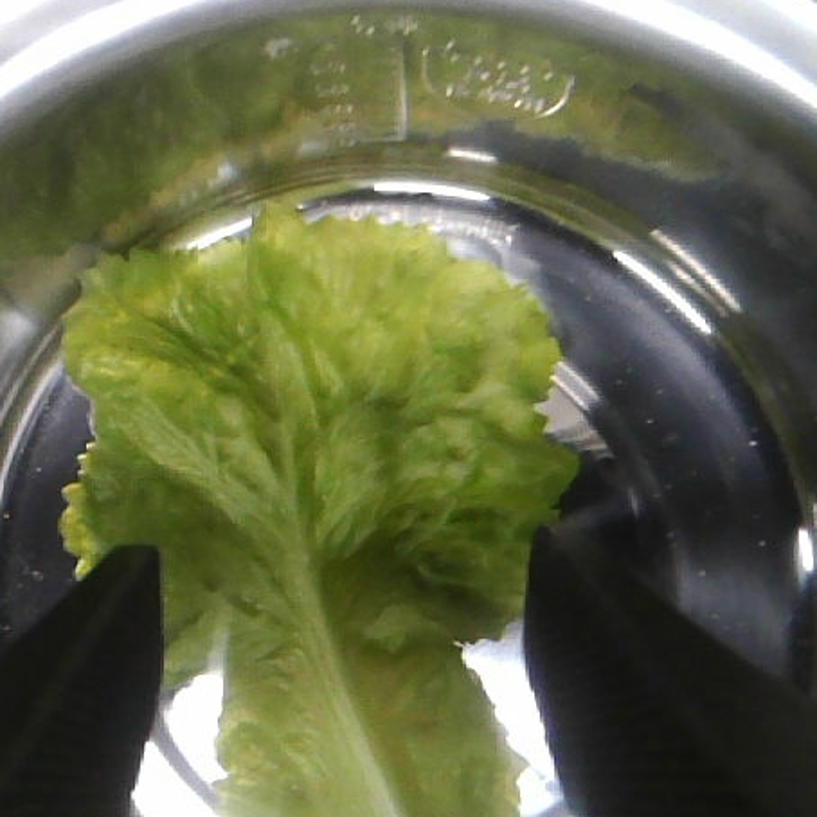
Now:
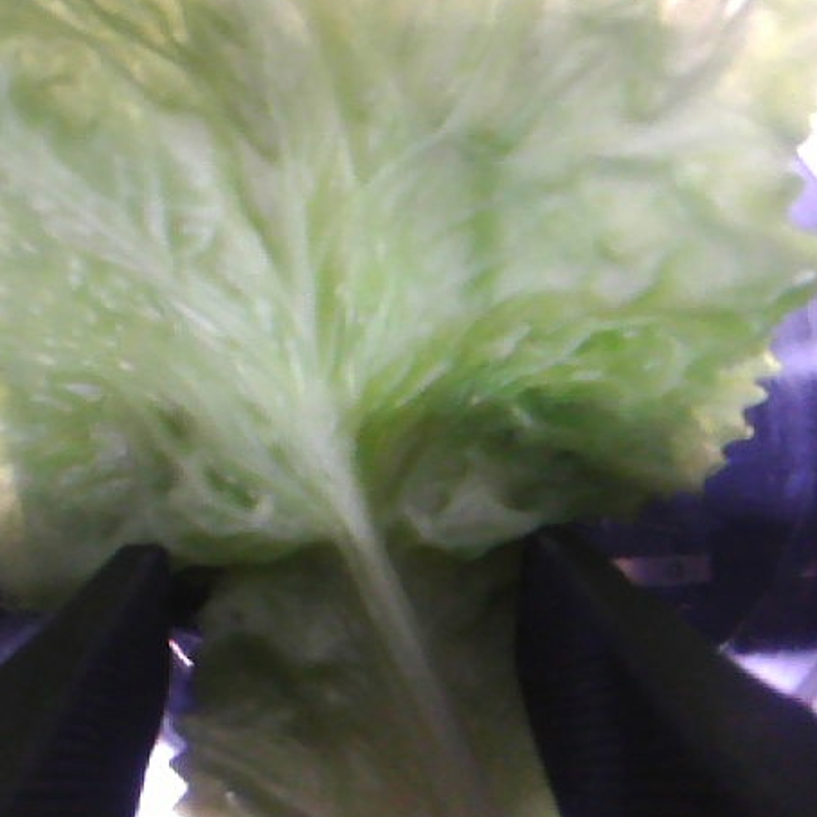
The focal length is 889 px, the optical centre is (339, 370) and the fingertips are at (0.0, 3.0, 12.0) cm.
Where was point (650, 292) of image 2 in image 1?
[475, 473]
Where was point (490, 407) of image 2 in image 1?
[404, 566]
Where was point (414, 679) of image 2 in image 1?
[348, 725]
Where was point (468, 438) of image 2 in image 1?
[393, 586]
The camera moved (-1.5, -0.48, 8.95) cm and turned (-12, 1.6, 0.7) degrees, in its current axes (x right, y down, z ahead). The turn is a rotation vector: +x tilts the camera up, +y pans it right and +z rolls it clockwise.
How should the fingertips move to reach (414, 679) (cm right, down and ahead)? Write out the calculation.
Same point in image 1: (348, 725)
Lens distortion: small
With the camera's turn undone = (348, 725) rotated by (12, -1.6, -0.7) degrees = (326, 523)
Shift in y = 523 - 679 = -156 px
Pixels from centre = 523 - 370 = 153 px
Depth = (focal length * move down - pixels from centre * move ahead) / shift = (889 * (-0.48) - 153 * 8.95) / (-156) = (-426.72 - 1369.35) / (-156) = -1796.07 / (-156) = 11.5 cm
Right of the camera = (x - centre x) * depth / focal length = (414 - 339) * 11.5 / 889 = 1.0 cm
Down from the camera = (y - centre y) * depth / focal length = (679 - 370) * 11.5 / 889 = 4.0 cm
From the fingertips = (right, down, depth) - fingertips = (1.0, 4.0, 11.5) - (0.0, 3.0, 12.0) = (1.0, 1.0, -0.5) cm
Would the fingertips close on that exact spot? yes
